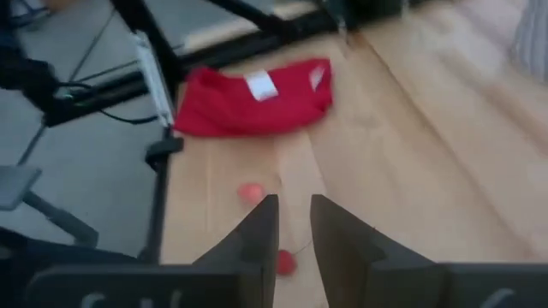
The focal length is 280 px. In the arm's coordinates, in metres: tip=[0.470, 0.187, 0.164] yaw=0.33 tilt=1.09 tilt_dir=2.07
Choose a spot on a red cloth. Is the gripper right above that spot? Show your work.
Red cloth: at (221, 112)
Where the gripper would land: (346, 303)
Offset right in the image ≈ -0.113 m
Offset up in the image ≈ 0.213 m
Image right, in the arm's axes = (cos(yaw), sin(yaw)) = (cos(0.33), sin(0.33)) = (0.946, 0.324)
Image up, in the arm's axes = (-sin(yaw), cos(yaw)) = (-0.324, 0.946)
Move = offset right × image right + offset up × image up = -0.113 × (0.946, 0.324) + 0.213 × (-0.324, 0.946) = (-0.176, 0.165) m
Goal = tip + move = (0.470, 0.187) + (-0.176, 0.165) = (0.294, 0.352) m
Length of the move = √((-0.176)² + 0.165²) = 0.241 m
Lined up (within 0.02 m)? 0.241 ≥ 0.02, so no
